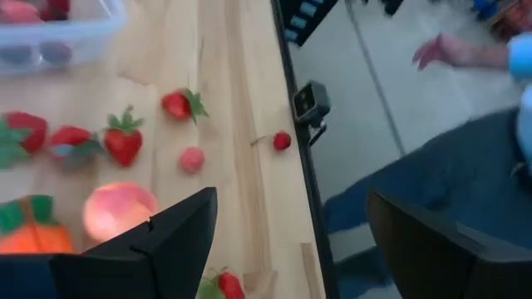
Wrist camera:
Measure the sideways offset of the tupperware at (57, 37) from the jaws. Give it in millimetres. Answer in a sentence. Answer: The lateral shift required before the jaws line up with the tupperware at (57, 37) is 193 millimetres to the left.
Measure the sideways offset of the round fruit at (118, 211) from the jaws. Give it in millimetres. Answer in a sentence. Answer: The lateral shift required before the jaws line up with the round fruit at (118, 211) is 138 millimetres to the left.
Which vertical adjustment, up or down in the camera picture, aims the jaws straight at the round fruit at (118, 211)? Answer in a sentence. Answer: In the wrist camera frame, the gripper points at the round fruit at (118, 211) by going down.
How far is the tupperware at (57, 37) from the tool's pointing line, up or down, in the wrist camera image, in millimetres? Answer in a sentence. Answer: On the wrist cam picture, the tupperware at (57, 37) is away from where the fingers aim, vertically, by 70 millimetres up.
